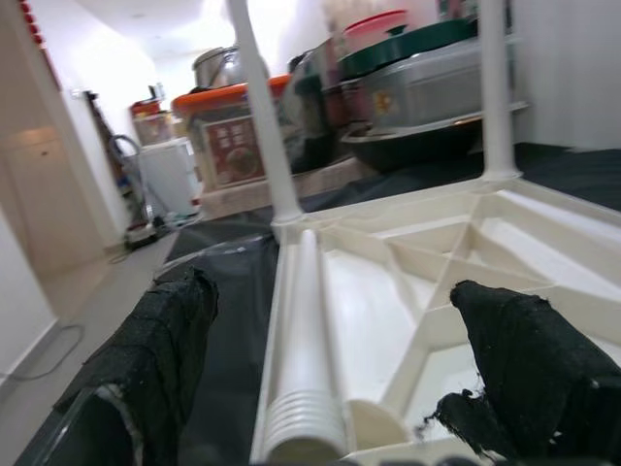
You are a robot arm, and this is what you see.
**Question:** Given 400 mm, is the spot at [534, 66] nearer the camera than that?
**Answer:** no

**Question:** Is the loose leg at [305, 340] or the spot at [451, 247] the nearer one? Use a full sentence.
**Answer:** For the loose leg at [305, 340] versus the spot at [451, 247], closer to the camera is the loose leg at [305, 340].

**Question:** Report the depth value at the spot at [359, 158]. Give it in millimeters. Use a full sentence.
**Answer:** The depth of the spot at [359, 158] is 994 mm.

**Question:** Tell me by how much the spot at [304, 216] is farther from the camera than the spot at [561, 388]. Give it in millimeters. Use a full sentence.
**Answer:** The distance from the camera to the spot at [304, 216] exceeds that to the spot at [561, 388] by 552 mm.

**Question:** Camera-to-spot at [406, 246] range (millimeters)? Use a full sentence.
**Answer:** From the viewpoint of this photo, the spot at [406, 246] is 430 mm away.

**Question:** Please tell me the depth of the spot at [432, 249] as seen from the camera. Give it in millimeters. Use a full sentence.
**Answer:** The camera is separated from the spot at [432, 249] by 446 mm.

